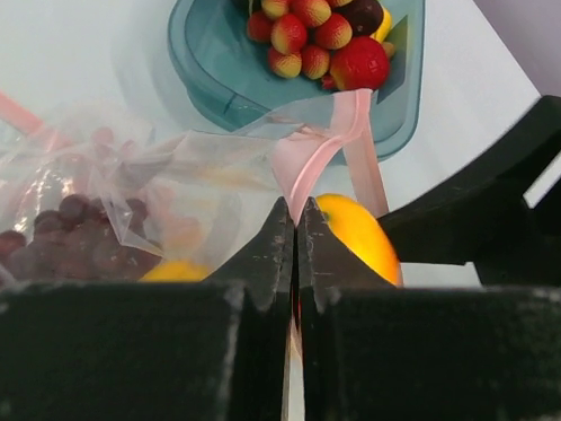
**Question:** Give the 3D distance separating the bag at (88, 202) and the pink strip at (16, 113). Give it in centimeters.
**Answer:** Around 10.5 centimeters

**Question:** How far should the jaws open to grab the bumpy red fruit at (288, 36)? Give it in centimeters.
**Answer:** Around 3.6 centimeters

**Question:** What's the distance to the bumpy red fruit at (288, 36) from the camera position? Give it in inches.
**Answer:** Around 17.3 inches

